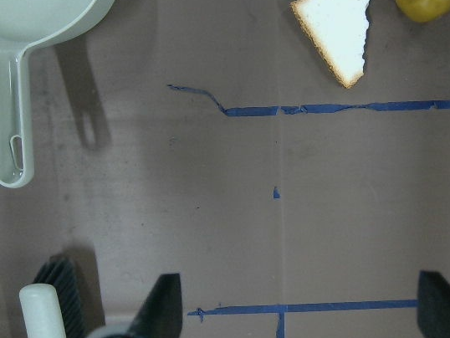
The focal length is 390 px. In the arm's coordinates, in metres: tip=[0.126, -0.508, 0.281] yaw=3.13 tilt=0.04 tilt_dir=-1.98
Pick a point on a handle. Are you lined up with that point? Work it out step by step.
Handle: at (15, 108)
Where the gripper would land: (277, 172)
Offset right in the image: about -0.245 m
Offset up in the image: about 0.078 m
Image right, in the arm's axes = (cos(yaw), sin(yaw)) = (cos(3.13), sin(3.13)) = (-1.000, 0.012)
Image up, in the arm's axes = (-sin(yaw), cos(yaw)) = (-0.012, -1.000)
Move = offset right * image right + offset up * image up = -0.245 * (-1.000, 0.012) + 0.078 * (-0.012, -1.000) = (0.244, -0.081) m
New position = tip + move = (0.126, -0.508) + (0.244, -0.081) = (0.370, -0.589) m
Length of the move = sqrt(0.244^2 + (-0.081)^2) = 0.257 m
Lined up (within 0.02 m)? 0.257 >= 0.02, so no
